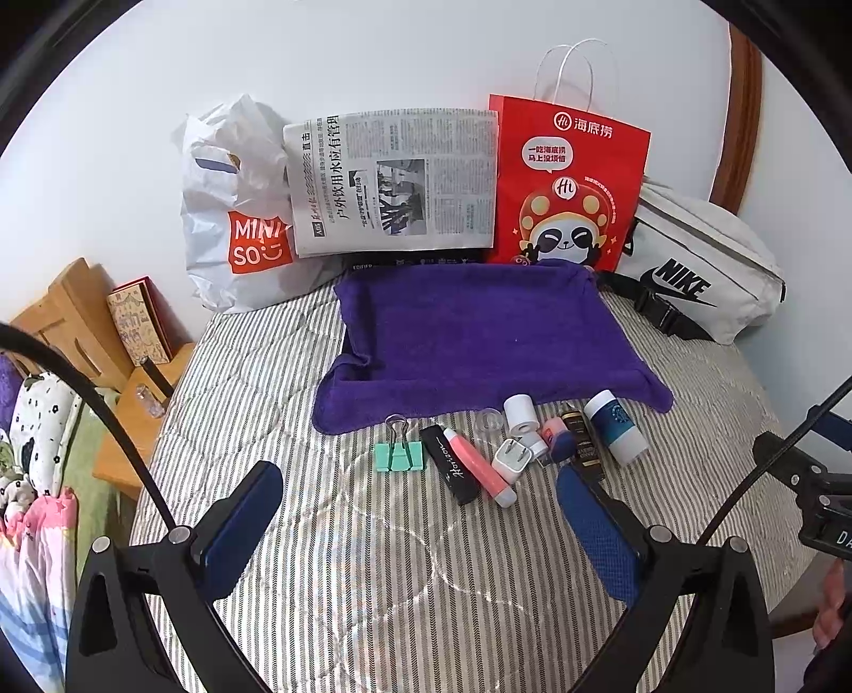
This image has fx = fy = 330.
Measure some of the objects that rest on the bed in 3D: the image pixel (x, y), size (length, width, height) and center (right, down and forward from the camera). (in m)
pink tube: [495, 485], [0.086, 0.016, 0.017], [0.045, 0.105, 0.266] m
white and blue bottle: [615, 427], [0.072, 0.030, 0.035], [0.183, 0.081, 0.275] m
teal binder clip: [399, 454], [0.058, 0.042, 0.016], [-0.025, 0.085, 0.289] m
purple towel: [422, 341], [0.380, 0.238, 0.038], [0.078, -0.017, 0.375] m

